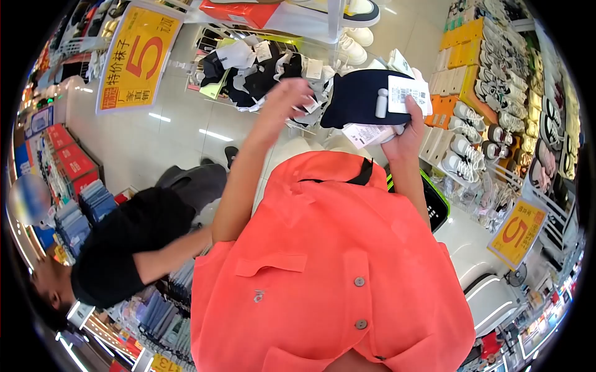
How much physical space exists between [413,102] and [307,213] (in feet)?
0.791

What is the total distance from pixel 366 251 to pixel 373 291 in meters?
0.056

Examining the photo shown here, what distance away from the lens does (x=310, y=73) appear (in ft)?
1.885

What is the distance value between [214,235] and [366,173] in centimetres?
33.9

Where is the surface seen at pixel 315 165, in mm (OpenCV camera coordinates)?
(36, -56, 413)

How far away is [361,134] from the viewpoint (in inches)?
11.31

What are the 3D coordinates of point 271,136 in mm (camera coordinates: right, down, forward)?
(-43, -86, 289)

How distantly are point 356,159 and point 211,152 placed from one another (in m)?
1.409

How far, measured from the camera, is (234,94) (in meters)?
0.619

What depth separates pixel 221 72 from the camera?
21.26 inches

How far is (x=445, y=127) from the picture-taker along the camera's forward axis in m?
0.788

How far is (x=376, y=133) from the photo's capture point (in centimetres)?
28.5

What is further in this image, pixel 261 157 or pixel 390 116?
pixel 261 157

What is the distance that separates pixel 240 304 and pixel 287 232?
0.119 m

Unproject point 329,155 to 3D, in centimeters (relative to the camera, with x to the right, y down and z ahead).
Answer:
(7.2, -8.6, 44.4)

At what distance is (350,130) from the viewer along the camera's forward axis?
0.934 ft

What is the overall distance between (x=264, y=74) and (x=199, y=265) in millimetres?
577

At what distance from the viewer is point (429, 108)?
249mm

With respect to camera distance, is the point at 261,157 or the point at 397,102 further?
the point at 261,157

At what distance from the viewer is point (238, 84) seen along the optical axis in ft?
1.888
